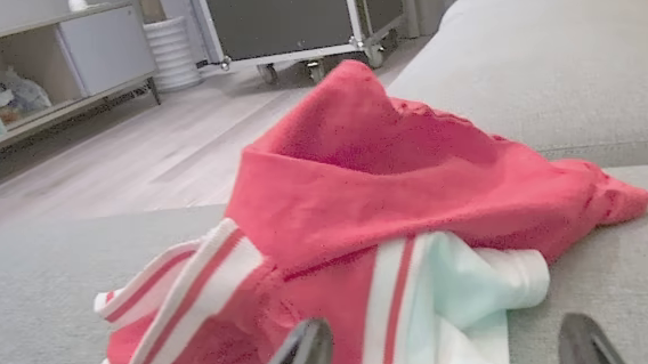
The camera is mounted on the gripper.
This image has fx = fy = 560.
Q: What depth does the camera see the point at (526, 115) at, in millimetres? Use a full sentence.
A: The distance from the camera to the point at (526, 115) is 625 millimetres.
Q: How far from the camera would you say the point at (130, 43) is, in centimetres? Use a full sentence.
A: Looking through the camera, the point at (130, 43) is about 307.9 centimetres away.
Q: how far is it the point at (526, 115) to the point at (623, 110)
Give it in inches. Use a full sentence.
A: Between the point at (526, 115) and the point at (623, 110), the distance is 4.1 inches.
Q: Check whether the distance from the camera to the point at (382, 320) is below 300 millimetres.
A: yes
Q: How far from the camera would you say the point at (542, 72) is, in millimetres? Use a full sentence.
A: Seen from the camera, the point at (542, 72) lies at a depth of 716 millimetres.
